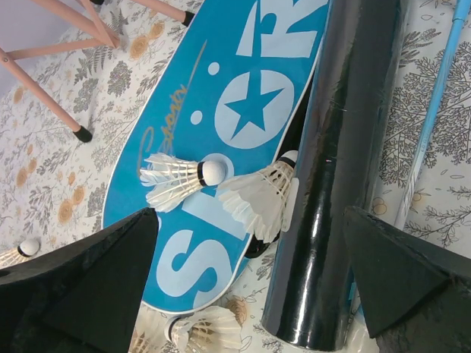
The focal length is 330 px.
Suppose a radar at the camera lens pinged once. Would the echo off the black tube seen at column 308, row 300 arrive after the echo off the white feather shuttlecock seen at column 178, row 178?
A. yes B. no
B.
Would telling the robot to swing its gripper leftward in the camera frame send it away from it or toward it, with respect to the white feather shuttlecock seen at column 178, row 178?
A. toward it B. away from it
A.
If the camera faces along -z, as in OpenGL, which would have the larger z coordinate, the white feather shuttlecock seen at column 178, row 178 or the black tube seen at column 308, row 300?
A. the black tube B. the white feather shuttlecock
A.
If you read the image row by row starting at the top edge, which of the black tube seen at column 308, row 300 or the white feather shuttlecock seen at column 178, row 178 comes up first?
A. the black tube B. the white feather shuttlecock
B.
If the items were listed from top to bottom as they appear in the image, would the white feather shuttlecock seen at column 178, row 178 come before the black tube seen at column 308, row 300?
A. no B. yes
B.
